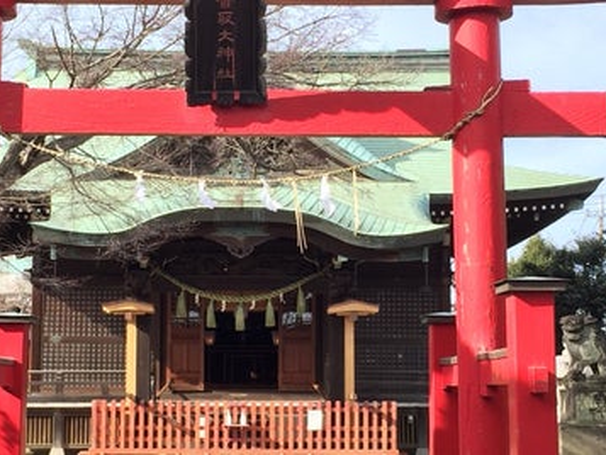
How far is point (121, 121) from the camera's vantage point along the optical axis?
6.27m

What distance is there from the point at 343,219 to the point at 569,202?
3.48 metres

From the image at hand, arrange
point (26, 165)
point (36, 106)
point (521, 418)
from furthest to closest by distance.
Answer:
1. point (26, 165)
2. point (36, 106)
3. point (521, 418)

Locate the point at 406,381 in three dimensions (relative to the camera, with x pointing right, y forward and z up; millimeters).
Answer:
(1556, 15233, -2314)

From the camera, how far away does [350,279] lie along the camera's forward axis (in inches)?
604

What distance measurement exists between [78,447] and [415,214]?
6088 mm

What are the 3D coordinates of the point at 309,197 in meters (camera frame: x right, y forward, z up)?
(0.10, 14.88, 0.44)

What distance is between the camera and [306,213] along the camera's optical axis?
45.6ft

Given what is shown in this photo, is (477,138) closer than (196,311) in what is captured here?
Yes

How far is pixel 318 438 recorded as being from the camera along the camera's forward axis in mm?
13196

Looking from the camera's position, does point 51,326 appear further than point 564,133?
Yes

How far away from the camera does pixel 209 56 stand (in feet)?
20.2

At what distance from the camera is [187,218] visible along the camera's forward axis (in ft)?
44.4

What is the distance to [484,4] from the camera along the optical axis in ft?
21.2

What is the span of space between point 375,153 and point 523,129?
1065 cm

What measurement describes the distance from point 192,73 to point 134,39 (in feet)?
19.9

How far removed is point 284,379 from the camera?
617 inches

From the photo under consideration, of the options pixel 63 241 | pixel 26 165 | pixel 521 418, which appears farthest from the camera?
pixel 63 241

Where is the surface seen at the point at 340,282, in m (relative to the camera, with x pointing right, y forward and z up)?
(0.56, 15.33, -0.84)

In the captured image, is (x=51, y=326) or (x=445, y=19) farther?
(x=51, y=326)

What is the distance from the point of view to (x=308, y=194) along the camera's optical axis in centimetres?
1486

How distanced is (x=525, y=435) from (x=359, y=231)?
8768mm

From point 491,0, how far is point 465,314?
6.57 ft
